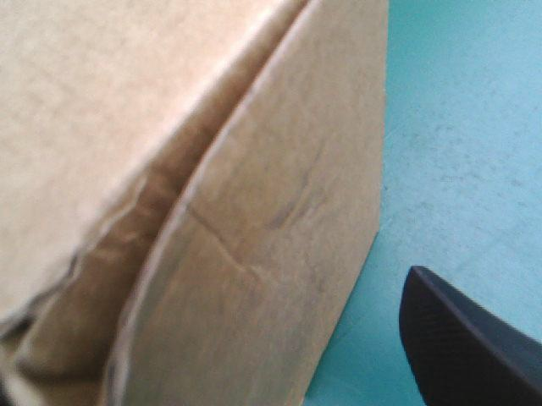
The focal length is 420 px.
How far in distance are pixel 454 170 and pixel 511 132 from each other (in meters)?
0.04

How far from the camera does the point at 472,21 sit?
10.54 inches

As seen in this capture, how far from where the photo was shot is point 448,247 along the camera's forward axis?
22.5 cm

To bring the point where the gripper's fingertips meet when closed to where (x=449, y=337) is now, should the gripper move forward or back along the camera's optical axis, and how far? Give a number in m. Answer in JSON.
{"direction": "back", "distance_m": 0.029}

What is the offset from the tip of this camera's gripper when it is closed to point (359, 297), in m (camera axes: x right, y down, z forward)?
(0.047, 0.030, 0.105)

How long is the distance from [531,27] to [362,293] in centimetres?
19.2

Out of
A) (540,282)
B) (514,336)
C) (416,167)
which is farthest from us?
(416,167)

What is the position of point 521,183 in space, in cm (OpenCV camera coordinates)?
(13.5, 0.0, 22.8)

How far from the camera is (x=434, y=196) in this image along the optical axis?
0.24 meters

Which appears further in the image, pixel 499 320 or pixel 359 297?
pixel 359 297

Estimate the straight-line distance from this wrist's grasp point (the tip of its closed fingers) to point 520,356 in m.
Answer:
0.06

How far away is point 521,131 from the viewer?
0.24 meters

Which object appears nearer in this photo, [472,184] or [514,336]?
[514,336]

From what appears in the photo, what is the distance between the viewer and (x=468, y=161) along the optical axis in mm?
239

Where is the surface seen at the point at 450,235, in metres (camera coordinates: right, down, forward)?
(0.097, 0.028, 0.227)

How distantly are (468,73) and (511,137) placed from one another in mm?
48

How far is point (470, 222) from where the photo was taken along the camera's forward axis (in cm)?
22.7

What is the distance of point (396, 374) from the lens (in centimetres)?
21.1

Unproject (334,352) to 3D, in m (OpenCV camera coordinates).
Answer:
(0.034, 0.089, 0.221)

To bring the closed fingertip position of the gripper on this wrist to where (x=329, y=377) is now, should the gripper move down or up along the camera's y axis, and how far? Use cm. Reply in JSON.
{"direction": "down", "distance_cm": 6.8}

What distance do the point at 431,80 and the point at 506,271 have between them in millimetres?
120

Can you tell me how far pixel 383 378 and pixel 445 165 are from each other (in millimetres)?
121

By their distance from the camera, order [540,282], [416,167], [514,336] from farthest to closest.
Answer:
[416,167], [540,282], [514,336]

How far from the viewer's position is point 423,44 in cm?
27.1

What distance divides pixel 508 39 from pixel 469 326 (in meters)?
0.23

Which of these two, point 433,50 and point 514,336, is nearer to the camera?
point 514,336

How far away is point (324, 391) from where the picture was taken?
0.21 metres
